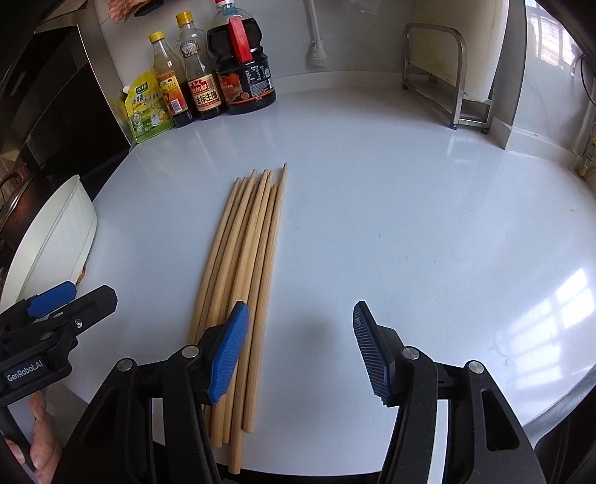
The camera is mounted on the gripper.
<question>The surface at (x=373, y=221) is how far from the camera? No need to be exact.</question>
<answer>0.18 meters</answer>
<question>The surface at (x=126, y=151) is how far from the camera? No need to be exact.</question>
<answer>0.44 meters</answer>
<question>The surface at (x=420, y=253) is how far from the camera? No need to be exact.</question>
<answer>0.16 meters</answer>
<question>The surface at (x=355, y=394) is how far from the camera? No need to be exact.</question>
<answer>0.11 meters</answer>
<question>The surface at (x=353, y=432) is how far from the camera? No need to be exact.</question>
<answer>0.09 meters</answer>
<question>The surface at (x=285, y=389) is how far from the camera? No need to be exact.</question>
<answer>0.12 meters</answer>
